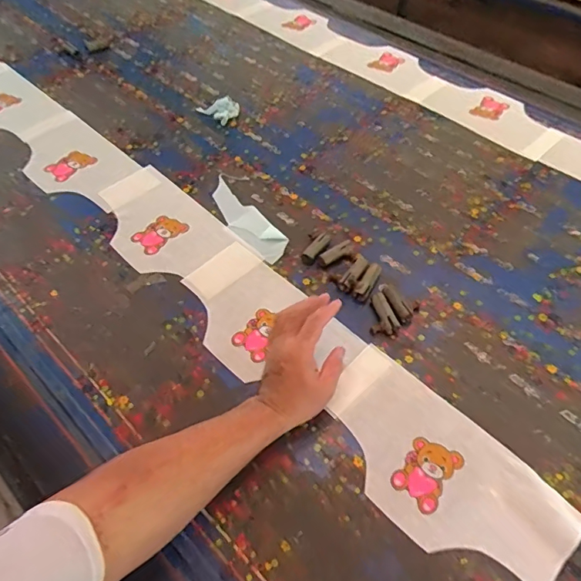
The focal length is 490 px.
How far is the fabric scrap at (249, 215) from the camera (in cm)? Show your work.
Edges: (214, 192), (282, 256)
Real span ≈ 16.4 cm
Apparent span = √((282 - 214)² + (256 - 192)²) = 93 px
Distance from the camera = focal length × real span / apparent span = 490 × 16.4 / 93 = 86.4 cm
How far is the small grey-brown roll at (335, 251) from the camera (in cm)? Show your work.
Edges: (319, 261), (352, 245)
Real span ≈ 6.3 cm
Apparent span = √((352 - 319)² + (261 - 245)²) = 37 px
Distance from the camera = focal length × real span / apparent span = 490 × 6.3 / 37 = 83.4 cm
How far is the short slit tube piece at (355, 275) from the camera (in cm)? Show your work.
Edges: (365, 258), (341, 290)
Real span ≈ 6.4 cm
Apparent span = √((365 - 341)² + (290 - 258)²) = 40 px
Distance from the camera = focal length × real span / apparent span = 490 × 6.4 / 40 = 78.4 cm
